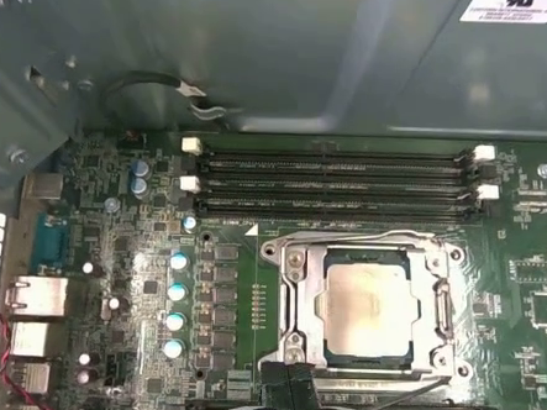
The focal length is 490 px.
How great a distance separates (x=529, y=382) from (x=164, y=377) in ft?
0.572

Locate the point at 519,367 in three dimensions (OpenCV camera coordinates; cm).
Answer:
(11.9, 7.8, 24.1)

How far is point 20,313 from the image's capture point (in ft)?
0.681

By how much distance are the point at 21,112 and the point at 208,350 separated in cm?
13.4

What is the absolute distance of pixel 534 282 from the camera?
251 millimetres

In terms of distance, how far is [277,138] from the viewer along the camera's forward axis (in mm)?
262

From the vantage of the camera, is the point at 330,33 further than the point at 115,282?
No

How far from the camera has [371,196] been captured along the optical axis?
25.5 centimetres

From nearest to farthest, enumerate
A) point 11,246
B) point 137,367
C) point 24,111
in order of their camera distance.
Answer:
point 24,111
point 11,246
point 137,367

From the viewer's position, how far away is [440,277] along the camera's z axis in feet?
0.798

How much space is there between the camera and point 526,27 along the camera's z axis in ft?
0.562

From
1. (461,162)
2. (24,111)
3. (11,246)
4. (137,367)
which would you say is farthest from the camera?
(461,162)

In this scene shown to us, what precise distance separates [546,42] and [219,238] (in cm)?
16.3

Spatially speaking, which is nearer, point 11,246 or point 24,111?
point 24,111

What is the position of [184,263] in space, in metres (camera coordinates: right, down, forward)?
(-0.043, 0.028, 0.236)

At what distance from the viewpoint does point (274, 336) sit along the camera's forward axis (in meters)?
0.238

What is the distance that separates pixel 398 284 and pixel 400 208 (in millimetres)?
40

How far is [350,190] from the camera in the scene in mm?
255

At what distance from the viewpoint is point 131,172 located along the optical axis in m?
0.253

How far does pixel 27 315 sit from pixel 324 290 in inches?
5.28

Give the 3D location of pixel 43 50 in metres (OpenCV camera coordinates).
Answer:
(-0.084, -0.057, 0.175)

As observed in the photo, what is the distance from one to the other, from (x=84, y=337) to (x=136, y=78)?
12.6 centimetres

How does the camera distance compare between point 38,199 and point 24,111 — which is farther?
point 38,199
